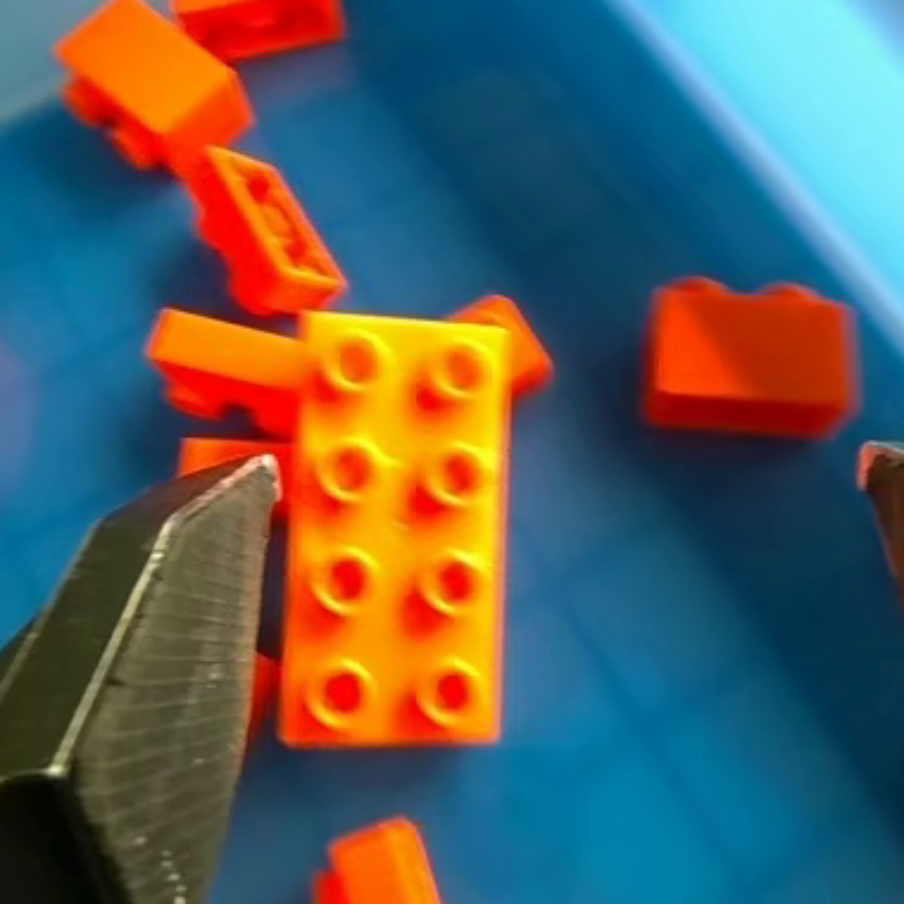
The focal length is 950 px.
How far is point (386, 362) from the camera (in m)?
0.144
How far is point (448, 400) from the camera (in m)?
0.143
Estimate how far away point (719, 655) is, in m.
0.143
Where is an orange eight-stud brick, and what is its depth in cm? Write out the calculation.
Pixel: (396, 529)
Opposite edges: (388, 746), (403, 318)
Size in the image = √((403 − 388)² + (746 − 318)²) = 428 px
Physical size ≈ 6.3 cm
Distance = focal length × physical size ÷ size in the image = 950 × 6.3 ÷ 428 = 14.0 cm
